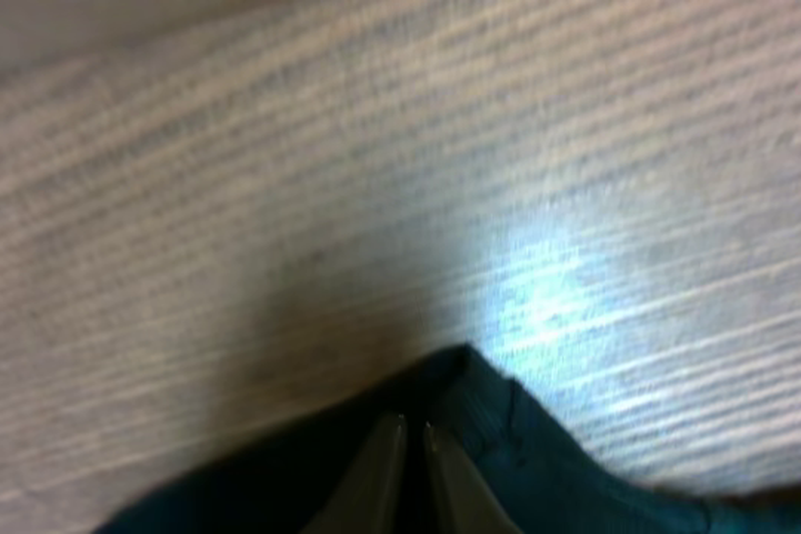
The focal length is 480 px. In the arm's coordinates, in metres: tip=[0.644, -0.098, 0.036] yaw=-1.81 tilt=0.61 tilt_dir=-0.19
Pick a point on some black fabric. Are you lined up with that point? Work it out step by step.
Black fabric: at (258, 491)
Spot straight below the gripper: (418, 413)
Gap right in the picture ~ -0.042 m
Gap up in the picture ~ -0.022 m
Picture right, in the arm's axes = (cos(yaw), sin(yaw)) = (cos(-1.81), sin(-1.81)) = (-0.237, -0.972)
Picture up, in the arm's axes = (-sin(yaw), cos(yaw)) = (0.972, -0.237)
Move = gap right * picture right + gap up * picture up = -0.042 * (-0.237, -0.972) + (-0.022) * (0.972, -0.237) = (-0.011, 0.046) m
New position = tip + move = (0.644, -0.098) + (-0.011, 0.046) = (0.633, -0.052) m
Length of the move = sqrt((-0.011)**2 + 0.046**2) = 0.047 m
Lined up (within 0.02 m)? 0.047 >= 0.02, so no
